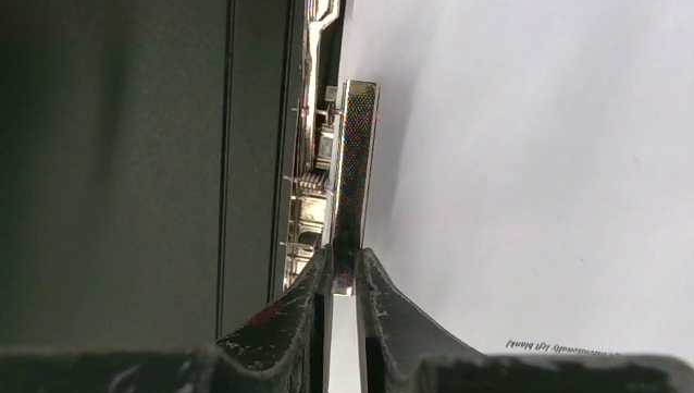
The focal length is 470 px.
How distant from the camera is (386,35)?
0.152m

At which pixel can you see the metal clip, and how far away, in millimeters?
(357,169), 150 millimeters

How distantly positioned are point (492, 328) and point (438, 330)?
0.100 m

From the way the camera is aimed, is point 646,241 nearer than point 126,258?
Yes

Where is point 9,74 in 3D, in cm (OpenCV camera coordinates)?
(-12.4, -4.5, 17.3)

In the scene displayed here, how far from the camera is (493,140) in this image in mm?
156

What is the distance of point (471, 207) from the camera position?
16.3 cm

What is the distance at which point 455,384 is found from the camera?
0.114 ft

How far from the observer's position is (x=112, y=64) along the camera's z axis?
0.548 feet

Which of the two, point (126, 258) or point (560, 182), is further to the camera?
point (126, 258)

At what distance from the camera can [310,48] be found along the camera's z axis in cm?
15.5

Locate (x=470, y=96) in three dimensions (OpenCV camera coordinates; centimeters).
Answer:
(4.1, -3.3, 15.3)

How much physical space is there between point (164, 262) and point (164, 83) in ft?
0.227

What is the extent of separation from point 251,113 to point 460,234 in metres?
0.085

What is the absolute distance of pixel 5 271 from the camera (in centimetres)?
19.7

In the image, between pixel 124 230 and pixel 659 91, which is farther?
pixel 124 230

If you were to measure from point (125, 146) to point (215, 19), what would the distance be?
0.058m

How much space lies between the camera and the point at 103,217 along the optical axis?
184 mm
